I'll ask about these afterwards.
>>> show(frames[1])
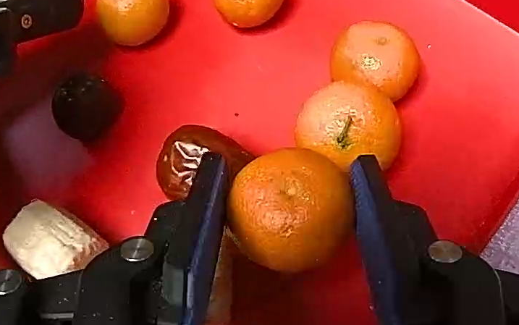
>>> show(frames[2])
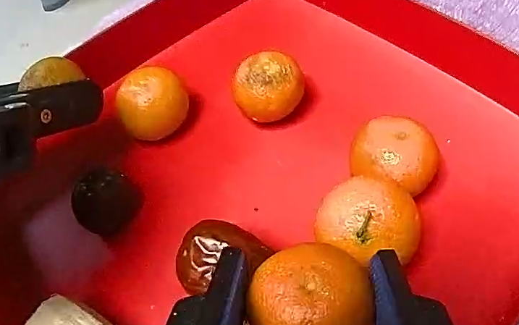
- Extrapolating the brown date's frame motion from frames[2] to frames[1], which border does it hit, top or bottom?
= top
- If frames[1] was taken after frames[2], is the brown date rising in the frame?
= yes
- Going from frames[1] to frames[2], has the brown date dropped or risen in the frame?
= dropped
